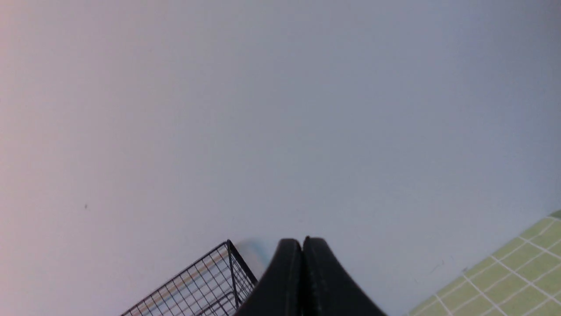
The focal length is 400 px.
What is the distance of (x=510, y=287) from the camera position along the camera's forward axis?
49.4 centimetres

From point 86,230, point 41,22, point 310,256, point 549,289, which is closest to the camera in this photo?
point 310,256

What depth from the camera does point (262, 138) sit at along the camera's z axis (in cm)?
56.2

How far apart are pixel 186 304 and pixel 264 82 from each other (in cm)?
34.2

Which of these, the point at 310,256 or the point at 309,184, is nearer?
the point at 310,256

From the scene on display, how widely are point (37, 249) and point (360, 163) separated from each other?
481mm

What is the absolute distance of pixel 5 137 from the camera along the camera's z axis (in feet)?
1.793

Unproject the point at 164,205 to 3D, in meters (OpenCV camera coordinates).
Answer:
(-0.179, 0.058, 0.572)

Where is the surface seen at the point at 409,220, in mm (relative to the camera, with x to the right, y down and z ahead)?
(175, 80, 580)

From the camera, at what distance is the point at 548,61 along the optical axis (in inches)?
21.60

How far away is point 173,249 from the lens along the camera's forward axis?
579 mm

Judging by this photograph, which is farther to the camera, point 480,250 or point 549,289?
point 480,250

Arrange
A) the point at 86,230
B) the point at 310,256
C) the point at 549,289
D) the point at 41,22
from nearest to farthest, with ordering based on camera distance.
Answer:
the point at 310,256, the point at 549,289, the point at 41,22, the point at 86,230

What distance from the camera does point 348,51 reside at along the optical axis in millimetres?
547

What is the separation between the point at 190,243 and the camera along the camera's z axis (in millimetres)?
578

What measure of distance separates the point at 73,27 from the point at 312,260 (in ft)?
1.790

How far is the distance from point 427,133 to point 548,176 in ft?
0.602

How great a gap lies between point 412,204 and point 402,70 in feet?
0.627

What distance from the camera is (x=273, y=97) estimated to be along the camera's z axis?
554mm

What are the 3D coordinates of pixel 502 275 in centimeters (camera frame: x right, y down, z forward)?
(28.1, 14.5, 52.4)

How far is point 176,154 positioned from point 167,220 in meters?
0.096

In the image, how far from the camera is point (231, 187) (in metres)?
0.570

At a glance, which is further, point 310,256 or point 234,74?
point 234,74
